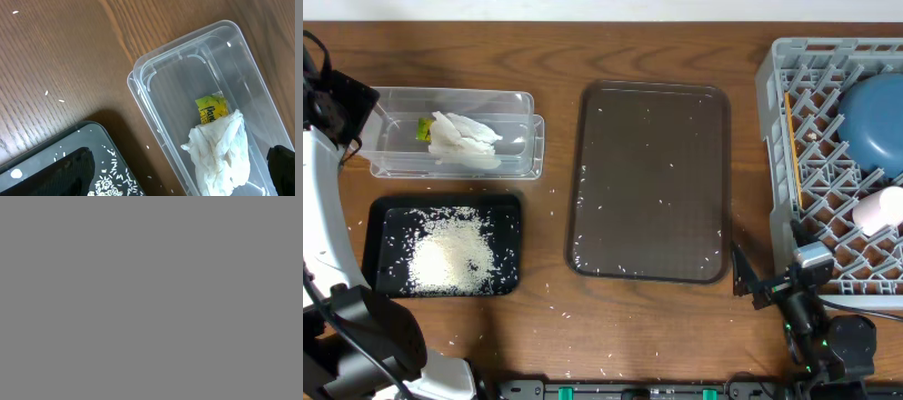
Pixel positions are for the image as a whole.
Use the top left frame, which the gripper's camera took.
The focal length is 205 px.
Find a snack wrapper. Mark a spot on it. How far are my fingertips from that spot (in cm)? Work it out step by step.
Where the fingertips would meet: pixel (176, 157), depth ≈ 9.5 cm
Snack wrapper: pixel (211, 109), depth ≈ 31.3 cm
Forward = object depth - fingertip depth = 31.3 - 9.5 = 21.8 cm
Right of the fingertips ≈ 5.0 cm
Down from the fingertips ≈ 0.3 cm
Distance = √(forward² + right² + down²) = √(21.8² + 5.0² + 0.3²) = 22.4 cm
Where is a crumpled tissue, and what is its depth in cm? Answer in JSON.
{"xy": [222, 151], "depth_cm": 30.0}
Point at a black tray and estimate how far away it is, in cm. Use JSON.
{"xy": [46, 155], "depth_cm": 26.9}
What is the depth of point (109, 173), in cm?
29.0
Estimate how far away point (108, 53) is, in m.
0.300
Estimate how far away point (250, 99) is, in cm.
35.9
